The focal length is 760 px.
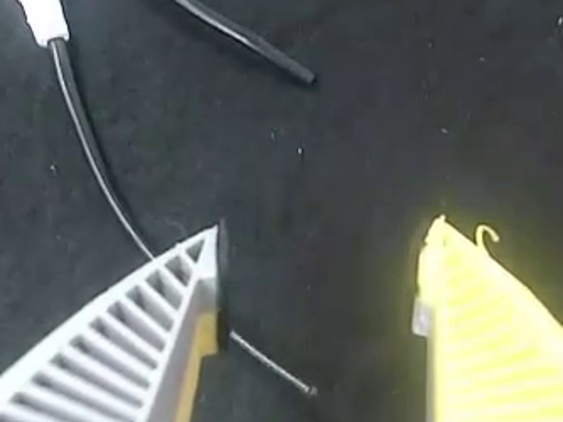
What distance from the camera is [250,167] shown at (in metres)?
0.216

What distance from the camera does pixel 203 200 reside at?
0.212 m

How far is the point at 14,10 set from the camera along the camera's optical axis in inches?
8.98

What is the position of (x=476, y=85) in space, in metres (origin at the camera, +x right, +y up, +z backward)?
(0.060, 0.039, -0.233)

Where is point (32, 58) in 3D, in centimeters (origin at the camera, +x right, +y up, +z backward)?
(-7.2, 4.4, -22.3)

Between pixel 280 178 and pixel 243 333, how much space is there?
0.146ft

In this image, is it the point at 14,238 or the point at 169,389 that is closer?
the point at 169,389

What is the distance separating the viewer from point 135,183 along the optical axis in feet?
0.694

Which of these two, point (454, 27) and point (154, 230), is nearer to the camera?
point (154, 230)

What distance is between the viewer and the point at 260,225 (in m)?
0.210

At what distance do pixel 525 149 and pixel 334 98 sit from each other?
0.192 ft

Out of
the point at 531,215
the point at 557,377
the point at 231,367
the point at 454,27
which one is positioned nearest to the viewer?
the point at 557,377

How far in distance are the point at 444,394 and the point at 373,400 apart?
109 mm

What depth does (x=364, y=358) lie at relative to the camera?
0.655 ft

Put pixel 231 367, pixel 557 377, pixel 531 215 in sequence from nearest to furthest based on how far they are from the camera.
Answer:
1. pixel 557 377
2. pixel 231 367
3. pixel 531 215

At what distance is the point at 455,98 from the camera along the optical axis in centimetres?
23.0

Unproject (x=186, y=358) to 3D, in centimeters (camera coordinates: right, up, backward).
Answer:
(-1.3, -2.0, -10.8)

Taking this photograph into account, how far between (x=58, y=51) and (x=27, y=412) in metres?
0.151

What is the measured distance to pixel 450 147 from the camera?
224mm

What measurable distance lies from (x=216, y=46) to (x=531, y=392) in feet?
0.544

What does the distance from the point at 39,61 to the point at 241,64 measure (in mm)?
59

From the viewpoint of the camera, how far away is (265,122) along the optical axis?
0.728ft

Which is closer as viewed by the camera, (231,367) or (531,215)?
(231,367)
